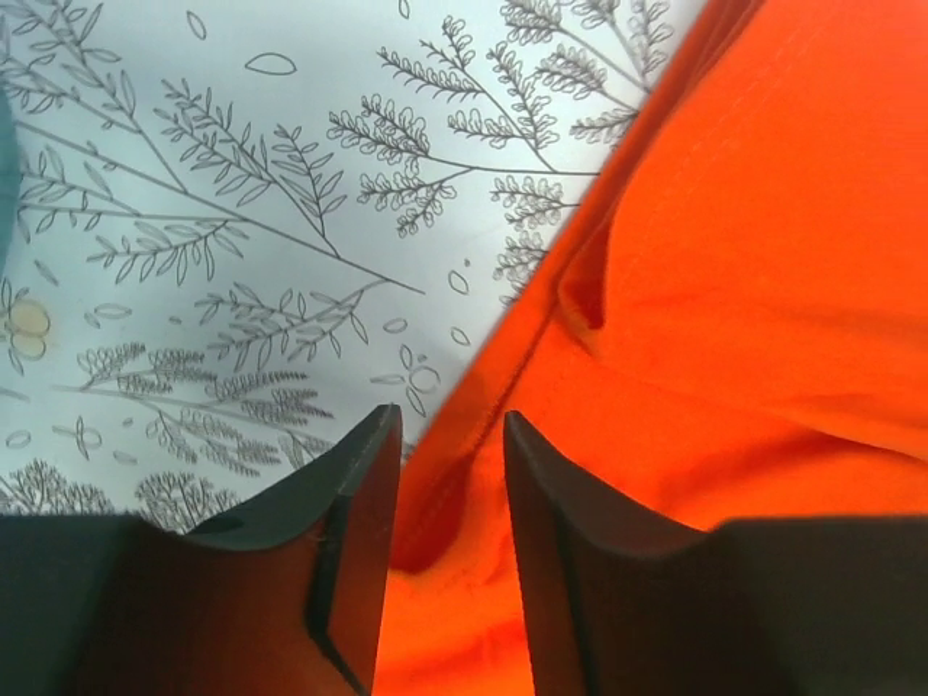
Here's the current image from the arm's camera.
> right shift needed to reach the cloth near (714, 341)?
yes
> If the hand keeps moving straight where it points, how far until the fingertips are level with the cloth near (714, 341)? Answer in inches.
0.8
